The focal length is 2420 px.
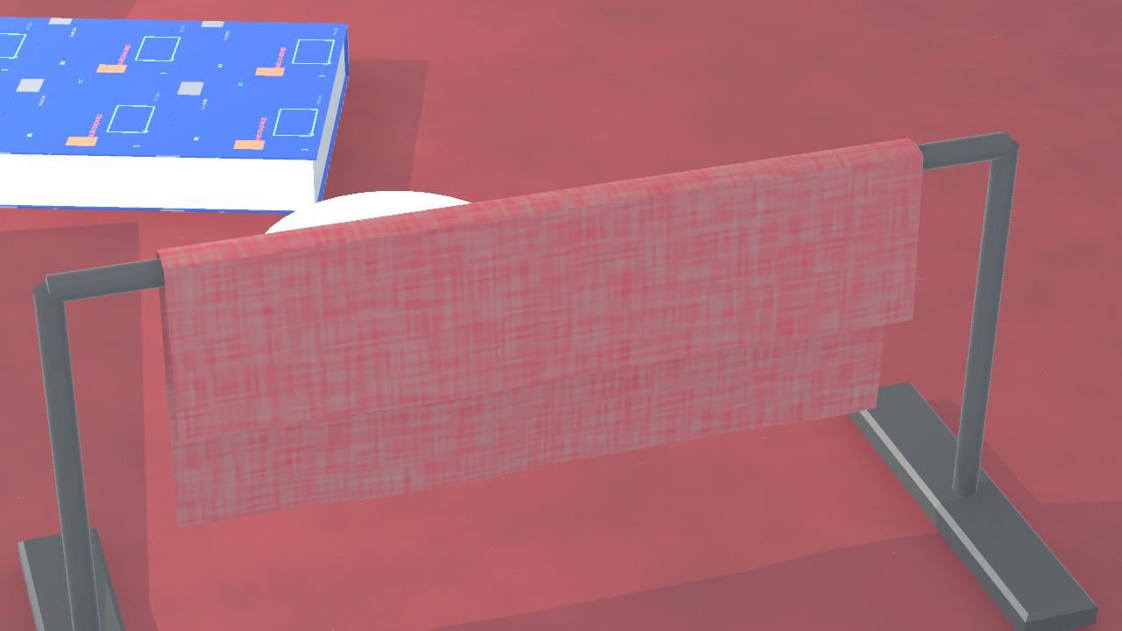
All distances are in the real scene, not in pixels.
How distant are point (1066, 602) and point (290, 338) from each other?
306mm

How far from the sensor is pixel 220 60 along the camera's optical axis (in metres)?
1.240

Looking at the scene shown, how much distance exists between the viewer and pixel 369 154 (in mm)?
1219

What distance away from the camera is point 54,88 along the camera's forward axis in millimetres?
1210

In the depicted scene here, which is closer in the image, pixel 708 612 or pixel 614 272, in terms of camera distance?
pixel 614 272

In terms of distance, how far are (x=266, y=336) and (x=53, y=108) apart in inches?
16.81

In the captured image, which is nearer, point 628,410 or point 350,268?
point 350,268

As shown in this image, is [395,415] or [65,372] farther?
[395,415]

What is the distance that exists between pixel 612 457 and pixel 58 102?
1.231 ft

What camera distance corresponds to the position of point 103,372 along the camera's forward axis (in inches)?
41.09

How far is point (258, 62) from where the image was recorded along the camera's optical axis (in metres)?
1.239

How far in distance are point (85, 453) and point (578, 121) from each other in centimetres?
36.7

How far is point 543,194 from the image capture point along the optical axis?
0.828 metres

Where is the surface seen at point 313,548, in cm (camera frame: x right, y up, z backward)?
(-9.6, -9.0, -93.9)

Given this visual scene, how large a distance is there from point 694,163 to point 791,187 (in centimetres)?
37.0

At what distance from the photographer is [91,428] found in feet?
3.303

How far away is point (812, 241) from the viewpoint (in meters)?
0.860

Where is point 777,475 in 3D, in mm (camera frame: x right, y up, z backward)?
(88, -65, -984)

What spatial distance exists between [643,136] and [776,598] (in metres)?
0.382

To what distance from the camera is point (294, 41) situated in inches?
49.63

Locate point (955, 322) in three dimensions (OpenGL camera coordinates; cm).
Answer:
(17.7, -0.3, -108.8)
